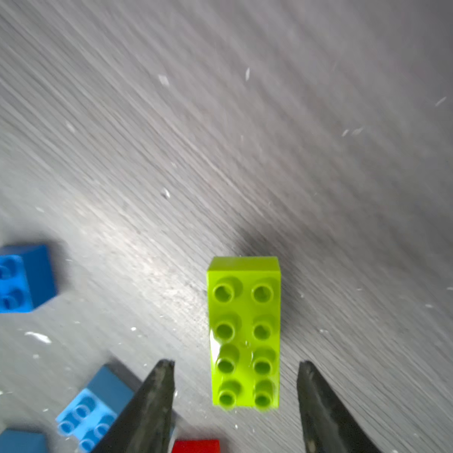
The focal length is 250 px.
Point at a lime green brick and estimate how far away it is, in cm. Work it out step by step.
Pixel: (244, 333)
Endpoints: (209, 333), (279, 333)
Apparent span = 279 - 209 = 70 px
Physical span ≈ 3.0 cm
Distance = focal length · physical span / apparent span = 250 · 3.0 / 70 = 10.7 cm
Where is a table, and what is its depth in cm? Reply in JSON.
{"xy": [404, 196], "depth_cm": 13.2}
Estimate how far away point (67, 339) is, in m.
0.16
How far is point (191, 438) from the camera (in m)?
0.17
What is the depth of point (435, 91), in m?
0.12
